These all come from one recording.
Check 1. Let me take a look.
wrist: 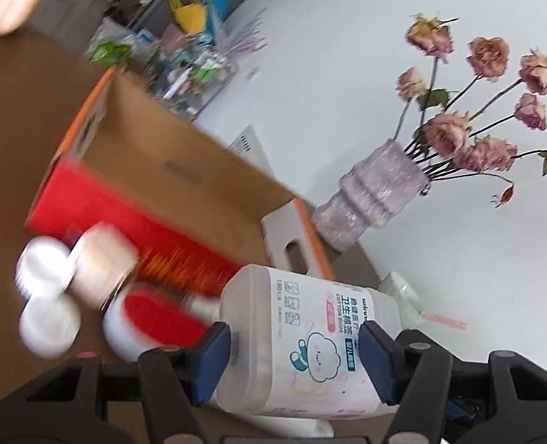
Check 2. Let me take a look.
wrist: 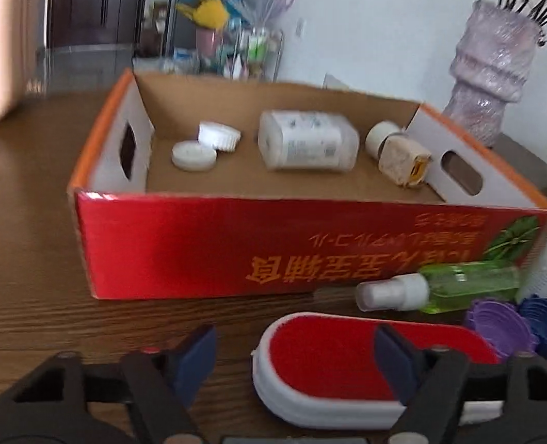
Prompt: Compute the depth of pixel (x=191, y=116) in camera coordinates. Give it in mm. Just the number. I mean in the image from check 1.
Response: 2153

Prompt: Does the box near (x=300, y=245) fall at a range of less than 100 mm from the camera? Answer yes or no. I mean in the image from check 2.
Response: No.

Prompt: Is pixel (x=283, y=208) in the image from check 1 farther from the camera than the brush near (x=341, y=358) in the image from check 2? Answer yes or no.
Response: Yes.

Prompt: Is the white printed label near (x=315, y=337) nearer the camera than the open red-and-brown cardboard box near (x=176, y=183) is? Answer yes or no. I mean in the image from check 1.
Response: Yes.

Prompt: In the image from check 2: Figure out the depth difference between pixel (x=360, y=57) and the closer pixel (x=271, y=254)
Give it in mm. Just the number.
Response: 1089

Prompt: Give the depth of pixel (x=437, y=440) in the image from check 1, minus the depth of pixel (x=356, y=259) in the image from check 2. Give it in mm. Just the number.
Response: -164

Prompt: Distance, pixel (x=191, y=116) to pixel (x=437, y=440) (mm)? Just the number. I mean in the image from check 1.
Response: 2255

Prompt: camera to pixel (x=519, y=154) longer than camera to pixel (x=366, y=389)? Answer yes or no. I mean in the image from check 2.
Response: Yes.

